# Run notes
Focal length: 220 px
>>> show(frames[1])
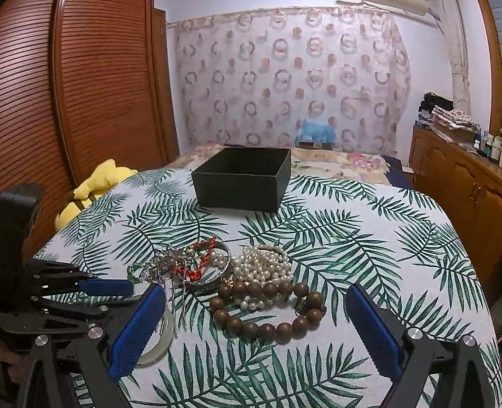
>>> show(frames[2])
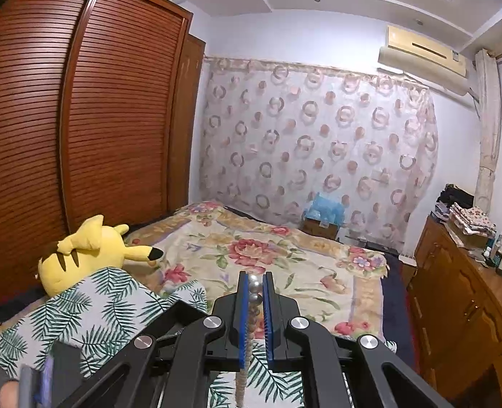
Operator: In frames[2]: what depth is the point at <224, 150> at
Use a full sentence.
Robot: Relative to the camera, the point at <224, 150> sits at a depth of 88.4 inches.
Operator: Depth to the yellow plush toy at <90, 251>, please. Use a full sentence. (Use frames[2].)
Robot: From the lens, the yellow plush toy at <90, 251> is about 25.5 inches away.
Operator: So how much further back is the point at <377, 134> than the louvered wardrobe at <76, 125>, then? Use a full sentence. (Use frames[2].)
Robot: Relative to the louvered wardrobe at <76, 125>, the point at <377, 134> is further back by 36.2 inches.
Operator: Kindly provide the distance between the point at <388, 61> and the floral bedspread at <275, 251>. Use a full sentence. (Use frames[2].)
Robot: The 3D distance between the point at <388, 61> and the floral bedspread at <275, 251> comes to 73.3 inches.
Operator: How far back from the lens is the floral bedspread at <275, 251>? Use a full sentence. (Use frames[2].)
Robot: The image puts the floral bedspread at <275, 251> at a depth of 47.2 inches.
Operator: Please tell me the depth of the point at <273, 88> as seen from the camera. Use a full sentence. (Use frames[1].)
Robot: From where the picture was taken, the point at <273, 88> is about 75.9 inches away.
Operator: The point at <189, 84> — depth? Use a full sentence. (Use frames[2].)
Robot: The distance from the camera to the point at <189, 84> is 78.1 inches.
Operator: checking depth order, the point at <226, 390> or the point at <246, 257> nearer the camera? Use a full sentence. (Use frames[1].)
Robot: The nearer to the camera, of the point at <226, 390> and the point at <246, 257>, is the point at <226, 390>.
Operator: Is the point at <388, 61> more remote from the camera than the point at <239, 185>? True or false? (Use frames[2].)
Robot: False.
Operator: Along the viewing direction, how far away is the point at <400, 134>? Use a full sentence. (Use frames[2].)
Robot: The z-distance from the camera to the point at <400, 134> is 60.4 inches.
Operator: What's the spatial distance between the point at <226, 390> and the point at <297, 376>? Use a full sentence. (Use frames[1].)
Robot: In the real scene, the point at <226, 390> and the point at <297, 376> are separated by 2.1 inches, point to point.
